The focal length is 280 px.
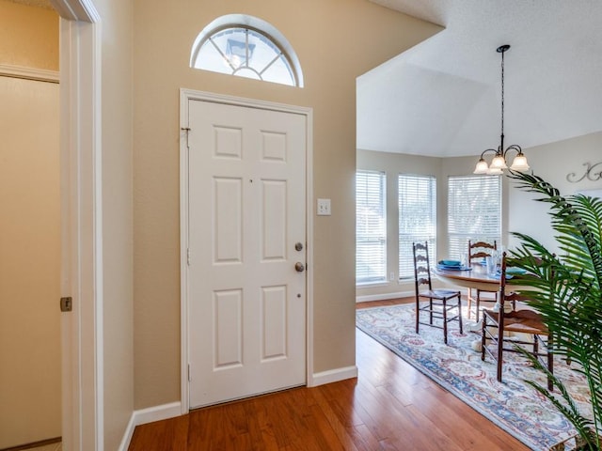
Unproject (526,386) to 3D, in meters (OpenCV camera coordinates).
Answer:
(1.69, 1.21, 2.10)

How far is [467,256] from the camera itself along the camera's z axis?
3.52 m

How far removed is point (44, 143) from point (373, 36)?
238 centimetres

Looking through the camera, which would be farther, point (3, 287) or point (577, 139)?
point (577, 139)

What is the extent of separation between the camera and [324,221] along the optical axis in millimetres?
2123

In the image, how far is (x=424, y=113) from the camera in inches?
154

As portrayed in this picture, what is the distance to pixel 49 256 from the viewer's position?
5.16 feet

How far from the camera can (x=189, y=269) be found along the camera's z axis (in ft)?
5.90

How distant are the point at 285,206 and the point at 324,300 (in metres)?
0.78

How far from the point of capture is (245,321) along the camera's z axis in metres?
1.94

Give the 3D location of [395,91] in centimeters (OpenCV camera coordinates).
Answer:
(120, -170, 354)

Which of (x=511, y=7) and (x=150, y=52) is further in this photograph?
(x=511, y=7)

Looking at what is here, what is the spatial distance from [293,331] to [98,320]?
4.11 feet

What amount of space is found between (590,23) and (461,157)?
2.26 metres

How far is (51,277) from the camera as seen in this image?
1.58m

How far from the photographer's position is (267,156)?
197 centimetres

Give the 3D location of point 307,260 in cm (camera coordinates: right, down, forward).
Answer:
(5, 26, 207)

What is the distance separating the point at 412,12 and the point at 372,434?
10.1ft

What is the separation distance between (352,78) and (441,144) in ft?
9.71

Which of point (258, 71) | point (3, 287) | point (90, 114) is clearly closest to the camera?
point (90, 114)

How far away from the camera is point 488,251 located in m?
4.04

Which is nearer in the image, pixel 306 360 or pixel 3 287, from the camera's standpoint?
pixel 3 287

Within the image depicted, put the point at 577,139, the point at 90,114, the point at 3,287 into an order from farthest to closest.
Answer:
the point at 577,139 > the point at 3,287 > the point at 90,114
